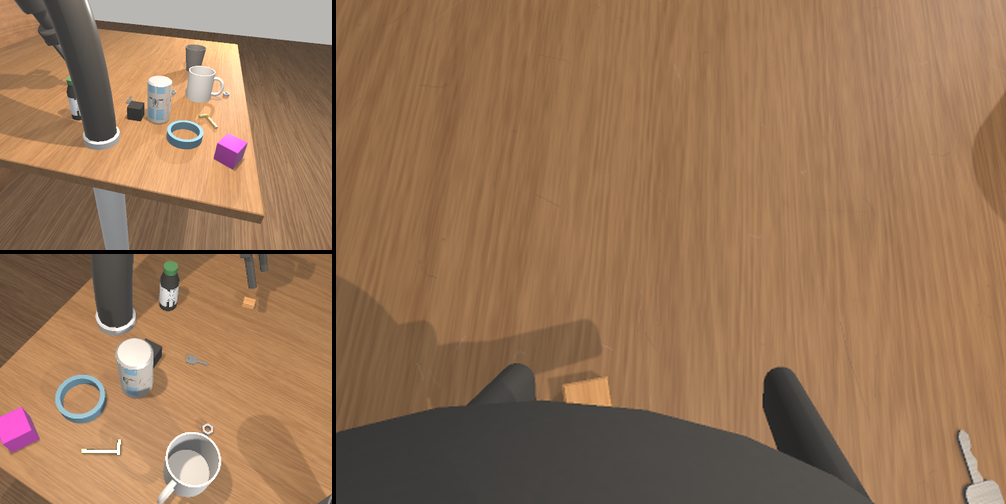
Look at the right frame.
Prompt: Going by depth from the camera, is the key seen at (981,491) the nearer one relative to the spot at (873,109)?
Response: Yes

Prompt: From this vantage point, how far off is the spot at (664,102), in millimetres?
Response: 299 mm

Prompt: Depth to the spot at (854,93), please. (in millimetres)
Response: 325 mm

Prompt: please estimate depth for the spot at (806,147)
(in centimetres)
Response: 30.3 cm

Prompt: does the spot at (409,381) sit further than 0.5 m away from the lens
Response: No

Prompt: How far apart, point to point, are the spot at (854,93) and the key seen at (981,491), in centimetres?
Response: 25.4 cm

